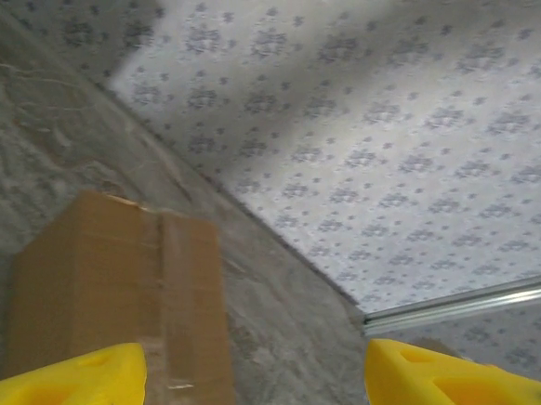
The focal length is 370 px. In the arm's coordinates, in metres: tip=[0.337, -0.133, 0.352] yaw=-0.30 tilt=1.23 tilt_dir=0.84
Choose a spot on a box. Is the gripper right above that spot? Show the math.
Box: pixel (118, 271)
Spot straight below the gripper: left of the picture
Offset right in the picture ≈ 0.046 m
Offset up in the picture ≈ 0.095 m
Picture right, in the arm's axes = (cos(yaw), sin(yaw)) = (cos(-0.30), sin(-0.30)) = (0.955, -0.296)
Picture up, in the arm's axes = (-sin(yaw), cos(yaw)) = (0.296, 0.955)
Move = offset right * picture right + offset up * picture up = 0.046 * (0.955, -0.296) + 0.095 * (0.296, 0.955) = (0.072, 0.077) m
Target = tip + move = (0.337, -0.133) + (0.072, 0.077) = (0.409, -0.056) m
Length of the move = sqrt(0.072^2 + 0.077^2) = 0.105 m
Lined up (within 0.02 m)? 0.105 >= 0.02, so no
